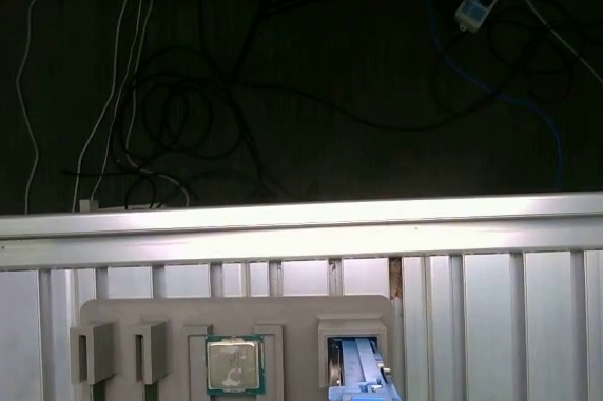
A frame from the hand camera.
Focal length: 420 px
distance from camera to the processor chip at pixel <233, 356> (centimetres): 25.8
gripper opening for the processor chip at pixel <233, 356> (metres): 0.035
